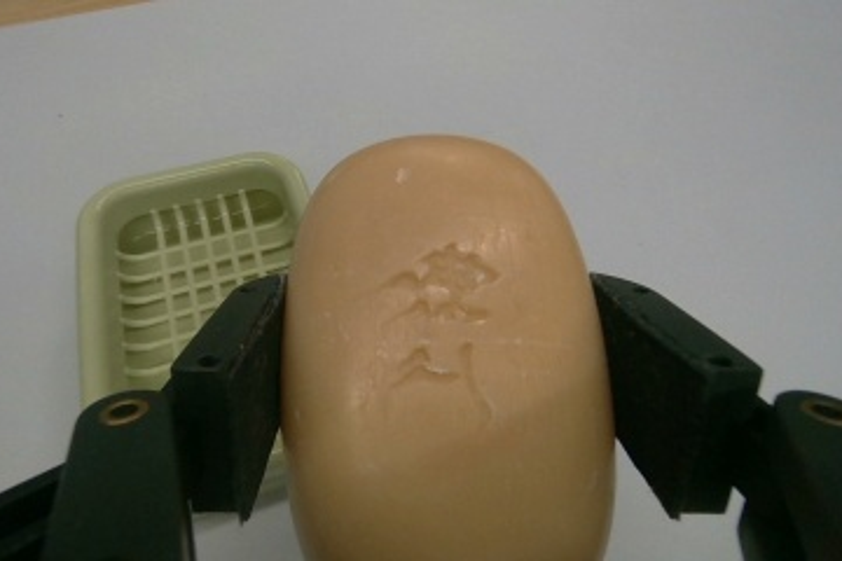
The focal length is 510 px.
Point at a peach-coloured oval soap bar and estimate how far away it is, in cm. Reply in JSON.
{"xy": [447, 405], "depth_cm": 7.2}
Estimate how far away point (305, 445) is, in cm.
7.6
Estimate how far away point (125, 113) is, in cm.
25.9
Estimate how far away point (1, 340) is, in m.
0.192
